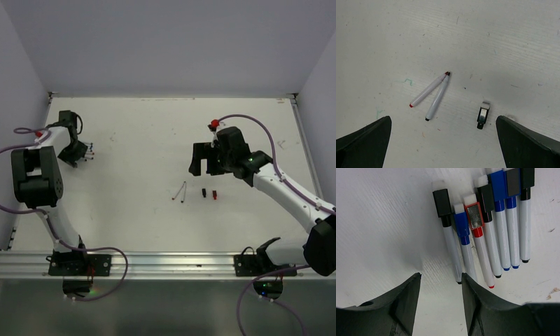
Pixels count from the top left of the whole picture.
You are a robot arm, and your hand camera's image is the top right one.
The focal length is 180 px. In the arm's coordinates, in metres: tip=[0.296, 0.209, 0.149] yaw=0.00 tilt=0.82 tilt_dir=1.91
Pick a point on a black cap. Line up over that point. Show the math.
Black cap: pixel (482, 114)
Where the gripper would land: (474, 90)
Offset right in the picture: about 0.014 m
Offset up in the picture: about -0.035 m
Picture right, in the arm's axes = (cos(yaw), sin(yaw)) = (cos(0.00), sin(0.00)) = (1.000, 0.000)
Picture up, in the arm's axes = (-sin(yaw), cos(yaw)) = (0.000, 1.000)
Move = offset right * picture right + offset up * picture up = 0.014 * (1.000, 0.000) + (-0.035) * (0.000, 1.000) = (0.014, -0.035) m
Target = tip + move = (0.296, 0.209) + (0.014, -0.035) = (0.310, 0.174) m
Distance to move = sqrt(0.014^2 + (-0.035)^2) = 0.038 m
Lined up to begin with (within 0.02 m)? 0.038 >= 0.02, so no
